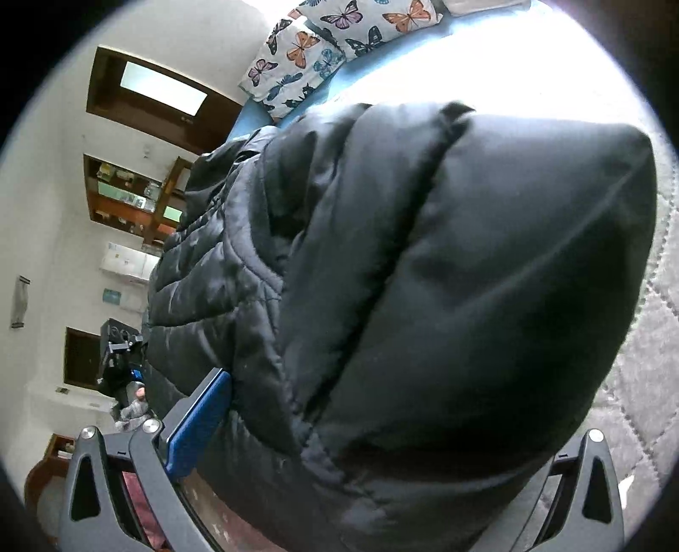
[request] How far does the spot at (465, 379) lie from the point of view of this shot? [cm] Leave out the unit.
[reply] 4.7
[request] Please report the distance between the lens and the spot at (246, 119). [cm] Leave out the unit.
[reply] 137.3
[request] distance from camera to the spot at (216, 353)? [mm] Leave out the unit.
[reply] 113
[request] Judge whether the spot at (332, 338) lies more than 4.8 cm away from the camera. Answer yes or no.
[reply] Yes
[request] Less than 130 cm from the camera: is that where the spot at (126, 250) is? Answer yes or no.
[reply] No
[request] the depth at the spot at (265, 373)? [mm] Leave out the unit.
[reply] 88
